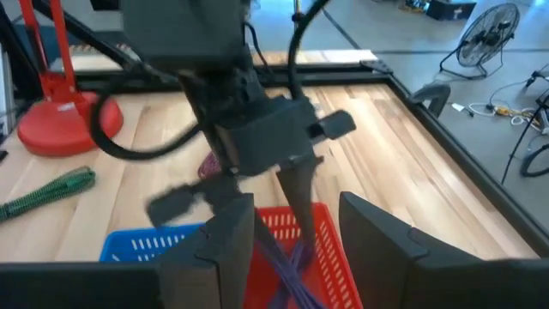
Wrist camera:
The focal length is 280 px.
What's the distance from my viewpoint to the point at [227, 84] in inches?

7.9 inches

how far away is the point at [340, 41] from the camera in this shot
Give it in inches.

117.7 inches

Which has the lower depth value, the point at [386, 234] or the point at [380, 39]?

the point at [386, 234]

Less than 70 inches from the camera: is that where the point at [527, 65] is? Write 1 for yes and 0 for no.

0

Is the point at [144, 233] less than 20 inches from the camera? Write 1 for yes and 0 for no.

1

